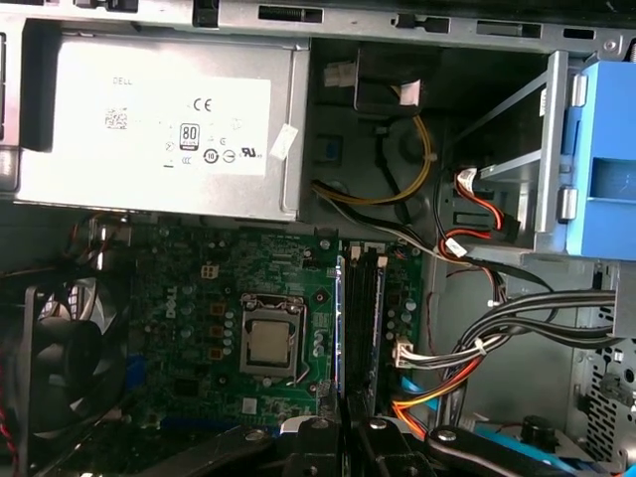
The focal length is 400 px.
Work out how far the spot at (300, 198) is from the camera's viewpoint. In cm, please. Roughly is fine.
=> The spot at (300, 198) sits about 18 centimeters away.
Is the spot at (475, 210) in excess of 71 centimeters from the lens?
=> No
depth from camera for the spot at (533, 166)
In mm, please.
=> Its depth is about 202 millimeters.
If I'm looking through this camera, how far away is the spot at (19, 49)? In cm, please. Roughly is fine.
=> About 17 centimeters from the camera.
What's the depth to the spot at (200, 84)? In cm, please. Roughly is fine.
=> I'd say 18 centimeters.
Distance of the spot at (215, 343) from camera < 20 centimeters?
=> No
